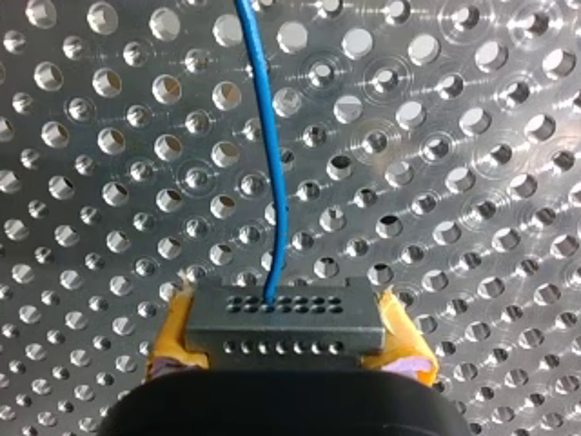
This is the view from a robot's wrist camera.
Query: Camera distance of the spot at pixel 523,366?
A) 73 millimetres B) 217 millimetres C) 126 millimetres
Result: B) 217 millimetres
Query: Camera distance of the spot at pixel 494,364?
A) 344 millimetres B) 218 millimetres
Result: B) 218 millimetres
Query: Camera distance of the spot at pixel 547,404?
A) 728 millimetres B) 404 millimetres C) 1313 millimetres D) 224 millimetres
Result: D) 224 millimetres
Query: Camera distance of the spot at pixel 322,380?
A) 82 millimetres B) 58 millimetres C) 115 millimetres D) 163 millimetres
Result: A) 82 millimetres
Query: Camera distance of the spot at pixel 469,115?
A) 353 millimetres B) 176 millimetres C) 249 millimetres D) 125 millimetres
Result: B) 176 millimetres
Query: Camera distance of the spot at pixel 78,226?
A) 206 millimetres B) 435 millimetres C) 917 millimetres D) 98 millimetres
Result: A) 206 millimetres
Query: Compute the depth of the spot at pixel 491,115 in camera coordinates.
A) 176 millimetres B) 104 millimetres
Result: A) 176 millimetres
